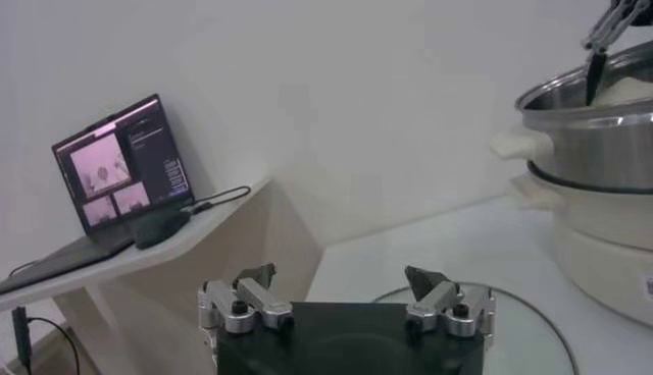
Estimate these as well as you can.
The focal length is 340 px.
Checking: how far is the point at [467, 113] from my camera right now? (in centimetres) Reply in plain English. Its depth is about 63.2 centimeters.
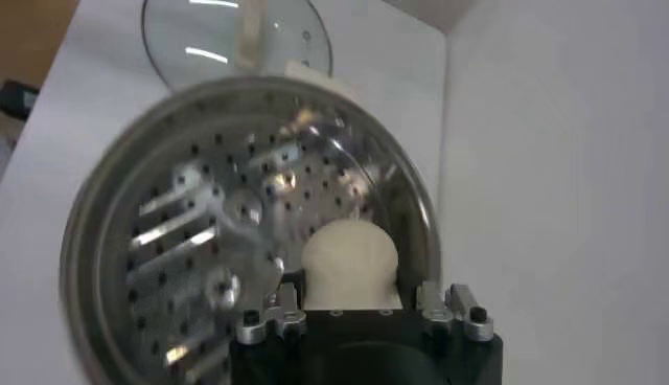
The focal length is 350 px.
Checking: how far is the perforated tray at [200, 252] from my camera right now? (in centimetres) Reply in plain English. Its depth is about 31.0 centimeters.
